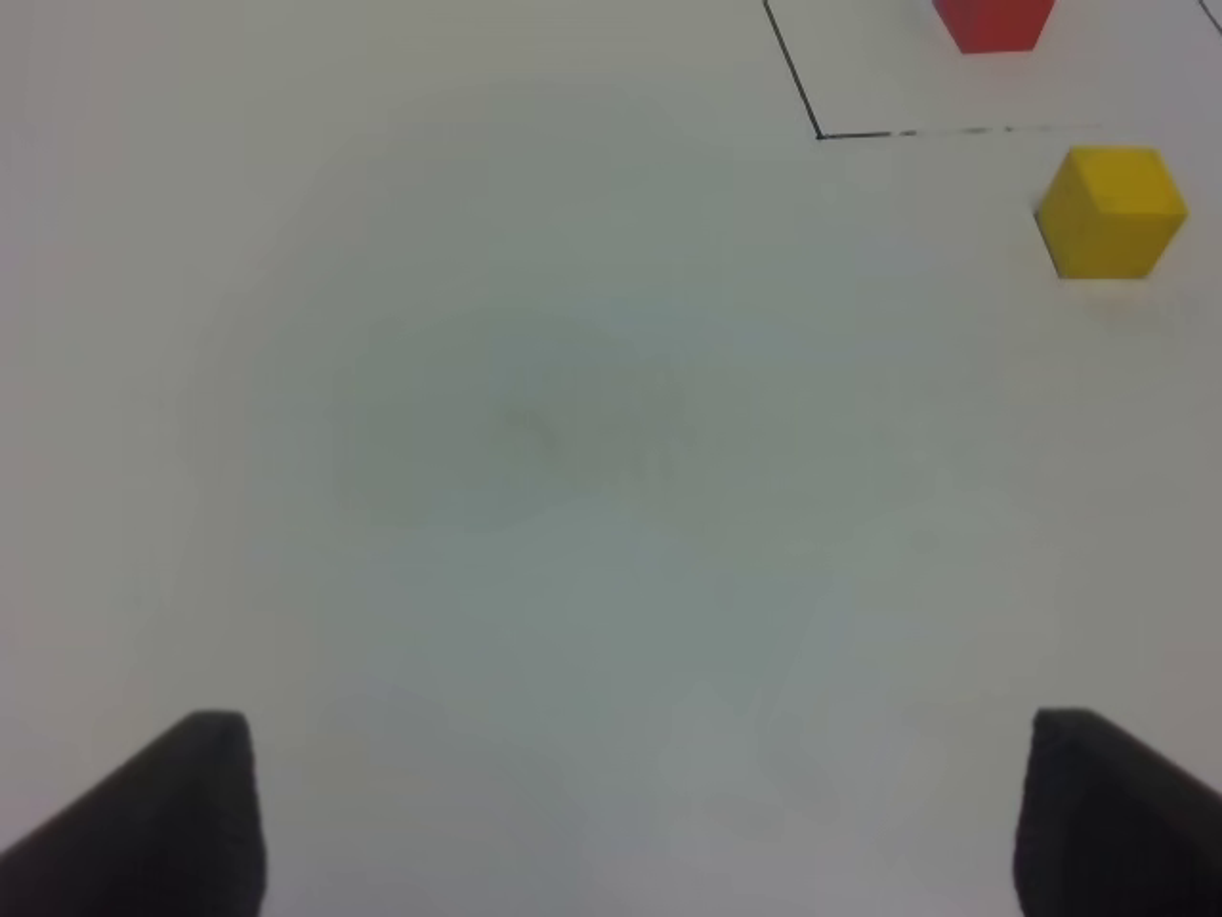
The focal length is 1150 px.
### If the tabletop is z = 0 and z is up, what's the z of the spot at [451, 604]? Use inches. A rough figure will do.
0 in

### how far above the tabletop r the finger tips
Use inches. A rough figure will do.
8 in

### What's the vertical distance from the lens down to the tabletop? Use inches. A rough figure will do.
13 in

